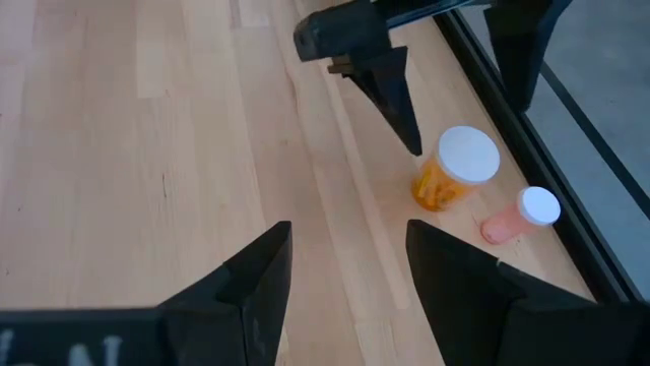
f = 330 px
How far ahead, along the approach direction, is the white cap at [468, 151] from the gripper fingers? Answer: 5.0 inches.
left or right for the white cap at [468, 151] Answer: Right.
